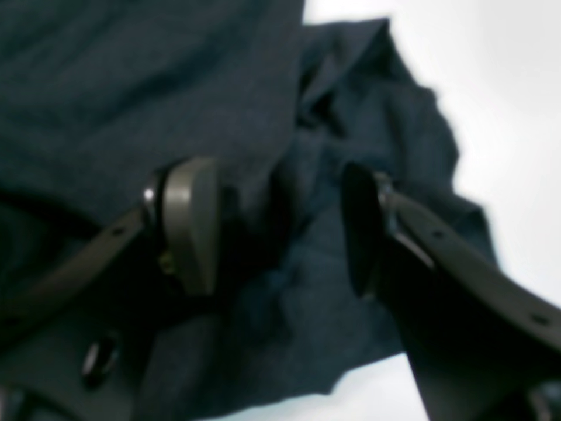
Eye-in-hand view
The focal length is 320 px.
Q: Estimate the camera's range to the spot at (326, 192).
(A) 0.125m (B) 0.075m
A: A
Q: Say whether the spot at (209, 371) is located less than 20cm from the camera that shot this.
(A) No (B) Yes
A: B
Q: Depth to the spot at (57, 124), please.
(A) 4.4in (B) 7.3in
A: A
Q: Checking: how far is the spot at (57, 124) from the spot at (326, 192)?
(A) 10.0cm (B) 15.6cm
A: A
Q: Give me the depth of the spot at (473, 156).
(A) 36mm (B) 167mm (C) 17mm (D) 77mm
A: B
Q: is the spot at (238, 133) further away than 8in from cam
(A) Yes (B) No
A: B
